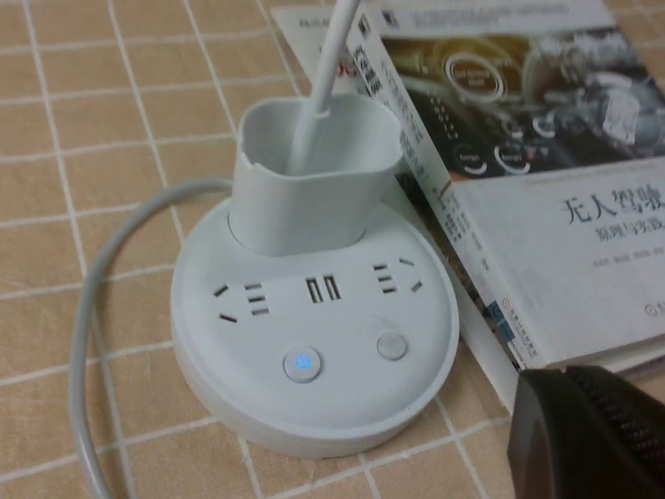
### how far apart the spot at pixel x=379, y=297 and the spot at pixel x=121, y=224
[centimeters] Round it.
~14 centimeters

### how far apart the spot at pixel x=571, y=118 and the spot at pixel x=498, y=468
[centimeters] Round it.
~23 centimeters

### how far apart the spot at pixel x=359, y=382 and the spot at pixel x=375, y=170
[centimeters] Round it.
~9 centimeters

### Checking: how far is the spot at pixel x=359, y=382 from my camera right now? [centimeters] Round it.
Close to 27 centimeters.

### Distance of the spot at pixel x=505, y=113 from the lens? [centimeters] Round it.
The spot at pixel x=505, y=113 sits about 38 centimeters away.

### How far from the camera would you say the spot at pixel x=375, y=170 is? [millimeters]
264 millimeters or so.

